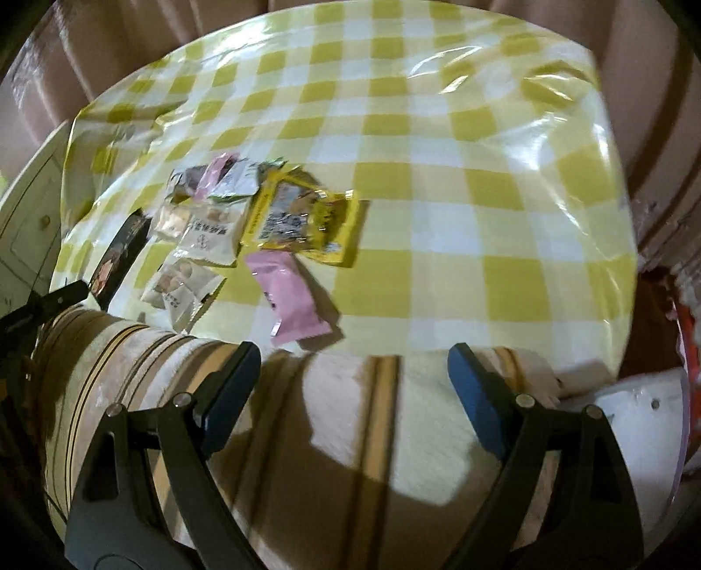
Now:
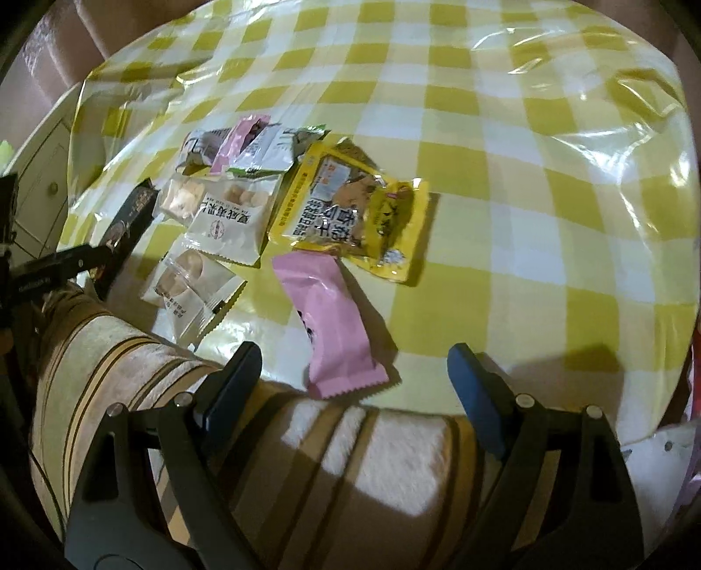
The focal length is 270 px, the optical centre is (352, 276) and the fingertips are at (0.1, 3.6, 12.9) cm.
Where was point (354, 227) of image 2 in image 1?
[303, 229]
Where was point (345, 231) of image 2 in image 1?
[296, 232]
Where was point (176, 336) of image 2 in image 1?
[172, 322]
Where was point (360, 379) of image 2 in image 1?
[309, 332]
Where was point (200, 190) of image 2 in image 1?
[187, 214]
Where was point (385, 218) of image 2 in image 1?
[325, 220]
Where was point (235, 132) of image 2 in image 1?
[212, 167]
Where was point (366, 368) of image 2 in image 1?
[313, 324]
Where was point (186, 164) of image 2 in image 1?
[173, 195]
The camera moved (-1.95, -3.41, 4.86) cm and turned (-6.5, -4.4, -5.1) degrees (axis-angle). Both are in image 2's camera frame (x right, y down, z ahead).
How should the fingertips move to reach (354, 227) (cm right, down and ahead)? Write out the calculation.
Same point in image 1: (303, 229)
Lens distortion: small
Without the rotation = (303, 229) rotated by (6.5, 4.4, 5.1) degrees = (329, 194)
Shift in y = 194 - 227 = -33 px
Pixels from centre = 194 - 276 = -82 px
Depth = (focal length * move down - pixels from centre * move ahead) / shift = (270 * (-3.41) - (-82) * 4.86) / (-33) = (-920.7 - (-398.52)) / (-33) = -522.18 / (-33) = 15.8 cm
Right of the camera = (x - centre x) * depth / focal length = (354 - 352) * 15.8 / 270 = 0.1 cm
Down from the camera = (y - centre y) * depth / focal length = (227 - 276) * 15.8 / 270 = -2.9 cm
From the fingertips = (right, down, depth) - fingertips = (0.1, -2.9, 15.8) - (0.1, 3.6, 12.9) = (0.0, -6.5, 2.9) cm
If I closed now, would that point be between the fingertips? no
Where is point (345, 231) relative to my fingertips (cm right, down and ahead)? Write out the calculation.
Same point in image 1: (296, 232)
Lens distortion: too large to triangulate
Depth: about 15.1 cm
Right of the camera = (x - centre x) * depth / focal length = (345 - 352) * 15.1 / 270 = -0.4 cm
Down from the camera = (y - centre y) * depth / focal length = (231 - 276) * 15.1 / 270 = -2.5 cm
From the fingertips = (right, down, depth) - fingertips = (-0.4, -2.5, 15.1) - (0.1, 3.6, 12.9) = (-0.5, -6.1, 2.2) cm
If I closed now, would that point be between the fingertips? no
